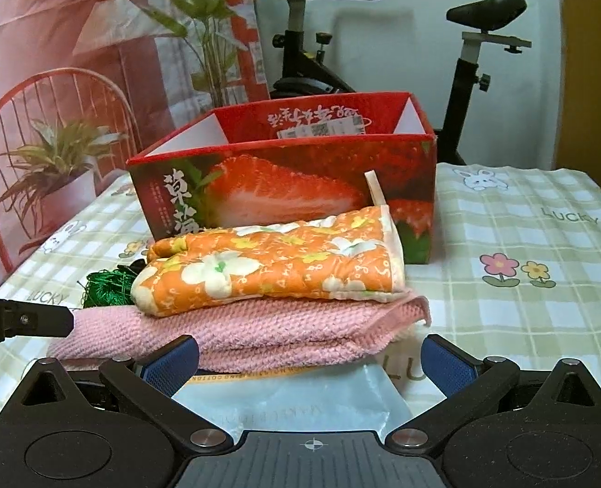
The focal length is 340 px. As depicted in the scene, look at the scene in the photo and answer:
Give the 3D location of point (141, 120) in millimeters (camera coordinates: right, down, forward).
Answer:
(-390, -304, 742)

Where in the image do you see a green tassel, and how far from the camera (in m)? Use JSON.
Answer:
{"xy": [108, 287], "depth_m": 0.254}

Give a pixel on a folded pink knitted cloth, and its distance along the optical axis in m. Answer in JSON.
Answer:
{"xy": [252, 330], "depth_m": 0.183}

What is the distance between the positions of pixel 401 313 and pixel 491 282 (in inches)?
5.89

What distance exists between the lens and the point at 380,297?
181 mm

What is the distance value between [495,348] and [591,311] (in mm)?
113

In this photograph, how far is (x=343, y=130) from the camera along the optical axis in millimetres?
481

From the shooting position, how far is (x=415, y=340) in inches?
9.68

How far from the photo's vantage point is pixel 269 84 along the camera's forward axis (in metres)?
1.174

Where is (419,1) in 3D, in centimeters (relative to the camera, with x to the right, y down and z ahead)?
(42.7, -89.6, 96.9)

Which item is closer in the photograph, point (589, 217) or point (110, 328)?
point (110, 328)

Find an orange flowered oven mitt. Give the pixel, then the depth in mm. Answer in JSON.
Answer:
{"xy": [275, 261], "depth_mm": 193}

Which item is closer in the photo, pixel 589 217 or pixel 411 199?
pixel 411 199

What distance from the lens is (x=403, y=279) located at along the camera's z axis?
18.4cm

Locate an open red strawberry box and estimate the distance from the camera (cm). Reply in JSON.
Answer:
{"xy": [289, 175], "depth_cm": 29.8}

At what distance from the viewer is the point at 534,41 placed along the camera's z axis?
0.823 metres

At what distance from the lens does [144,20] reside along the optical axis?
649 mm

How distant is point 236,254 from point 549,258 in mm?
312

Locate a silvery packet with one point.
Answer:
(298, 400)

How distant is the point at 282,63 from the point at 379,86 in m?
0.391

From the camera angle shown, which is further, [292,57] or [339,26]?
[339,26]

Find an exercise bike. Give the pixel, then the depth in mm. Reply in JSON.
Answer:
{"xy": [463, 55], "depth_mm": 791}

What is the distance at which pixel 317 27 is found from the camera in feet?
4.047
